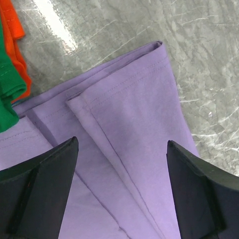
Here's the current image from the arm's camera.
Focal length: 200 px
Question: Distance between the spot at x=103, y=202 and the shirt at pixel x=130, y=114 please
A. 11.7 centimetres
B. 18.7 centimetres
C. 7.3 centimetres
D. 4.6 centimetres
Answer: A.

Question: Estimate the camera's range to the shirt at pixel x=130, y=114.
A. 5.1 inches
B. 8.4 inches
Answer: B.

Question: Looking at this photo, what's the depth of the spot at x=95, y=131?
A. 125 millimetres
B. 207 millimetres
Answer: B.

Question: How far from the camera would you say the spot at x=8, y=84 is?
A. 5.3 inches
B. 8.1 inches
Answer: A.

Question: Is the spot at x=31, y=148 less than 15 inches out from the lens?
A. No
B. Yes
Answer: B.

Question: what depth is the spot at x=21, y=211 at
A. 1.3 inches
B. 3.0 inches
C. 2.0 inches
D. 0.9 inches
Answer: B.

